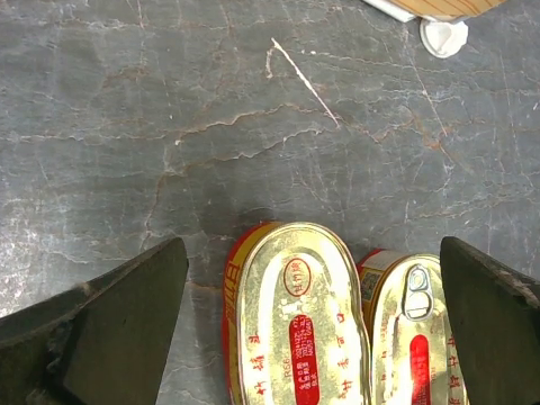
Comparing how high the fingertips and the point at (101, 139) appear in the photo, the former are lower.
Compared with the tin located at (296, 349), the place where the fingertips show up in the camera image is higher.
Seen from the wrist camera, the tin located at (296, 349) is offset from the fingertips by 0.008 m left.
